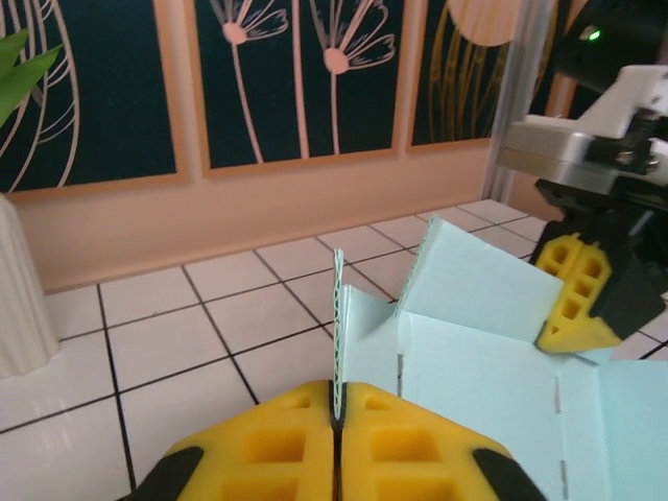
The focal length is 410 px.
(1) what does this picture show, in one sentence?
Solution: it shows two robot grippers with yellow fingers handling an open pale blue cardboard box on a white tiled surface.
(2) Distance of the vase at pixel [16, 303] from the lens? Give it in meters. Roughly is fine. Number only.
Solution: 0.34
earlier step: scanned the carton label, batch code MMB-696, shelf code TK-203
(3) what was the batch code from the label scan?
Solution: MMB-696
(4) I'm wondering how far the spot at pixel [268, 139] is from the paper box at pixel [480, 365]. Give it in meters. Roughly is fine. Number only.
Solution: 0.47
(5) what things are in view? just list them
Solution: light blue cardboard box, yellow gripper fingers, another robot gripper, white vase with leaves, framed art, white tiles
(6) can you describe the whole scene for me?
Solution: two grippers with yellow fingers are holding parts of a pale blue cardboard box that's partly open on a white tiled surface. behind it, dark framed pictures with plant and flower designs stand against a pinkish wall. a white ribbed vase with green leaves is at the left edge.
